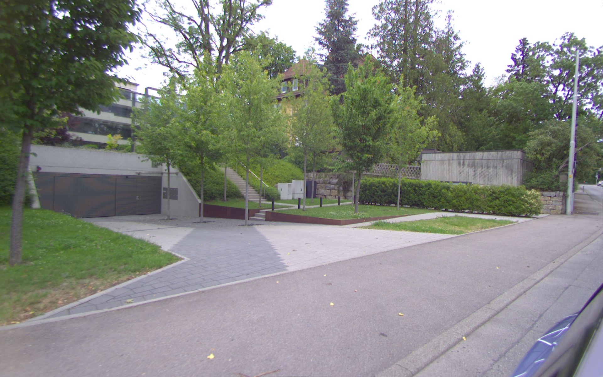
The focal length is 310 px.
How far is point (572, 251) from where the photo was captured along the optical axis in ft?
24.0

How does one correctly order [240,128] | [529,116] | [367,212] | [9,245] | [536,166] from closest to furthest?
[9,245], [240,128], [367,212], [536,166], [529,116]

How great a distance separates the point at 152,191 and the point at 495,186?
1988cm

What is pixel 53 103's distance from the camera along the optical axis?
15.4 feet

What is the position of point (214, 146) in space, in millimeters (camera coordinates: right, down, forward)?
(-3244, -1438, 12209)

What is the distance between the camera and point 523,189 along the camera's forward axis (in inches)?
590

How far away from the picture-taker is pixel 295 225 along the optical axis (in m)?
10.9

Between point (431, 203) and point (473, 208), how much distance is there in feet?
6.65

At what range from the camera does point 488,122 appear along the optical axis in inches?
1538

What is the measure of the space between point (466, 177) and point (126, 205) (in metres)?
21.3

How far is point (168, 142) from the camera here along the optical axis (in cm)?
1373

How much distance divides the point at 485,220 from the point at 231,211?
1140 centimetres

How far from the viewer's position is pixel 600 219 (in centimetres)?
1414

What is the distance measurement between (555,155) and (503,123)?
24180mm

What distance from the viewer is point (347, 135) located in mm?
12293

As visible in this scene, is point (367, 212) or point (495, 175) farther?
point (495, 175)

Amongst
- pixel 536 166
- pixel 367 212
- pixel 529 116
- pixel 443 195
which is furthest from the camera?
pixel 529 116

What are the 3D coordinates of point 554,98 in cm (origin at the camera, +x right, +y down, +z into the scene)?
(2821, -912, 3424)

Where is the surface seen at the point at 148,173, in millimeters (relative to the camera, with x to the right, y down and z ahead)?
(-9556, -716, 19943)

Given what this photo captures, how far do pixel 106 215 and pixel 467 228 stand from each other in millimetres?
18508

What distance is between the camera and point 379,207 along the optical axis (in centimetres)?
1724

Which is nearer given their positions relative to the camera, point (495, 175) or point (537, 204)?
point (537, 204)

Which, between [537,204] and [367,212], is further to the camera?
[537,204]
